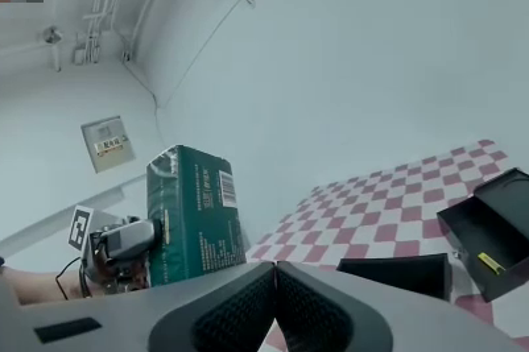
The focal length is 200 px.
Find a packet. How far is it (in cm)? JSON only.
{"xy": [197, 215], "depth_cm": 19.3}
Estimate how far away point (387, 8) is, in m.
0.721
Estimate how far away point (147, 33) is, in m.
1.847
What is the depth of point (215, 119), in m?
1.664
